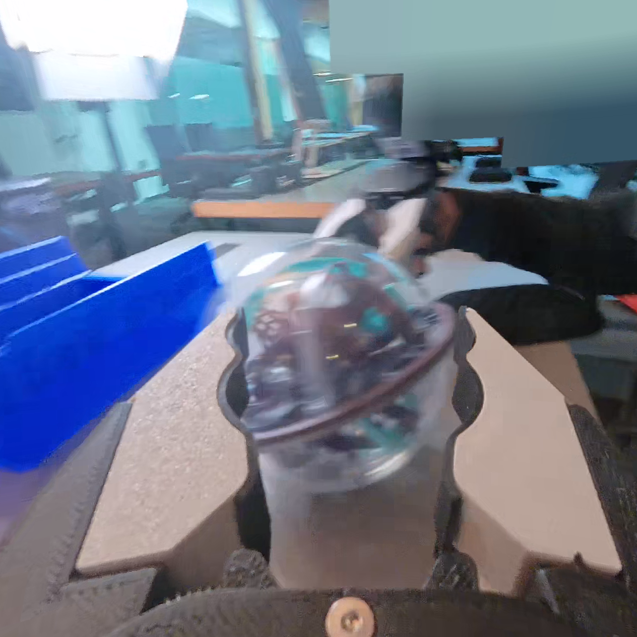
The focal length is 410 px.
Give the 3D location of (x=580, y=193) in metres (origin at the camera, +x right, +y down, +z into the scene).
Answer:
(1.135, -0.532, 1.702)

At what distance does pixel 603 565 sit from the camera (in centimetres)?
5.4

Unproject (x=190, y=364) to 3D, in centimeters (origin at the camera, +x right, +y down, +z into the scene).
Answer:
(-3.2, 1.2, 10.5)

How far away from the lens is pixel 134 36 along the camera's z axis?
29.63 inches

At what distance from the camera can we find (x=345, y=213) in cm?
40.6

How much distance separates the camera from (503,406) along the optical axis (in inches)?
3.34

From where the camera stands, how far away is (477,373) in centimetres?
9.7

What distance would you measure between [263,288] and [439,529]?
168 mm

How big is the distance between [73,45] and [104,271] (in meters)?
0.371

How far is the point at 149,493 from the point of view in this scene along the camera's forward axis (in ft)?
0.232

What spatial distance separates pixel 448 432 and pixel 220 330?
0.792 ft

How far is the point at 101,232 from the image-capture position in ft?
8.130

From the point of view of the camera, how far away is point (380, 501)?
0.825 feet

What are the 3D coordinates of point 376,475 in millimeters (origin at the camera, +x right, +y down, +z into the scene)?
(31, 82, 203)

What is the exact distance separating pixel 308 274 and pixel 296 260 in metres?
0.026

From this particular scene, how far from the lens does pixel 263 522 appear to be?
236mm
